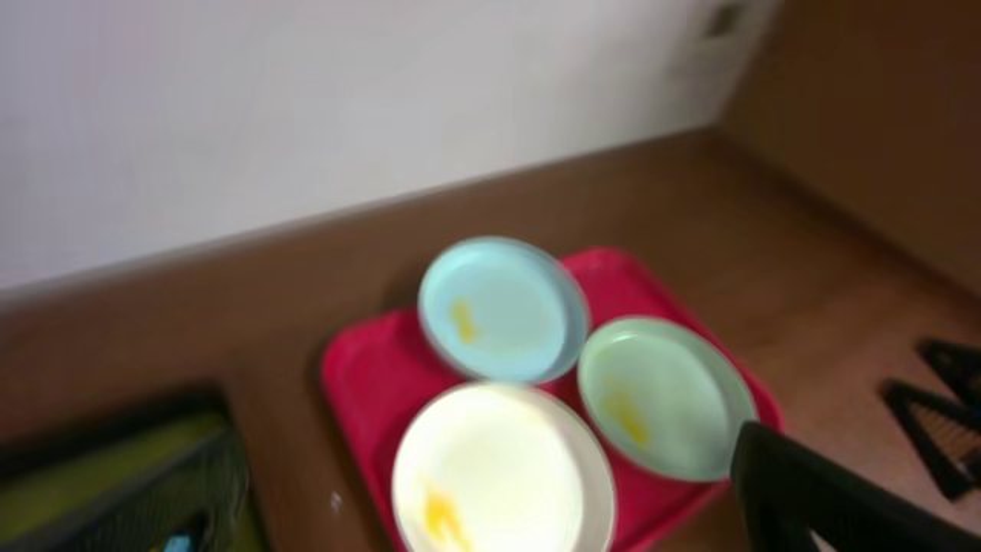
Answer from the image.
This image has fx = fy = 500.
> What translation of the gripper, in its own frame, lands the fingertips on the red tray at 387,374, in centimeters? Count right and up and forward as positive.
(-10.5, -23.3, +33.1)
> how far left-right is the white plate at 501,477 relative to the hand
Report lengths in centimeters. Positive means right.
+0.8
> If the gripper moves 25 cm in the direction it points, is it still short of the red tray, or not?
Yes.
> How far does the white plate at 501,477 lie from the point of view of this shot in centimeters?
44.1
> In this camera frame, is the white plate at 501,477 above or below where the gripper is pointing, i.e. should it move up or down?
down
